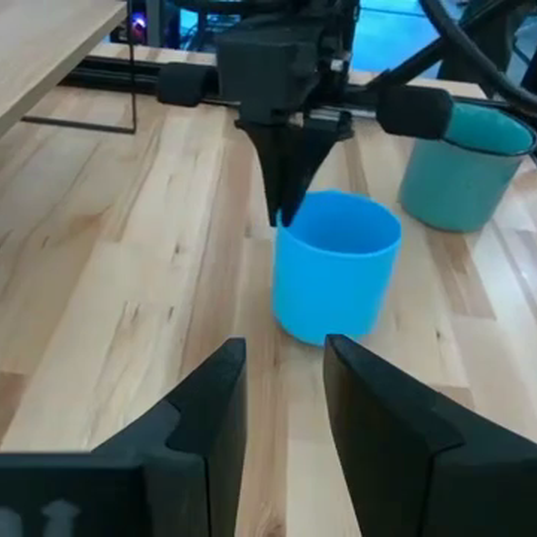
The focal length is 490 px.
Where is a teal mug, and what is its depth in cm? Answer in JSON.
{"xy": [464, 164], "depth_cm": 43.8}
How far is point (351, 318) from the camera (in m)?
0.333
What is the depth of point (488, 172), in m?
0.438
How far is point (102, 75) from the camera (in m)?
0.672
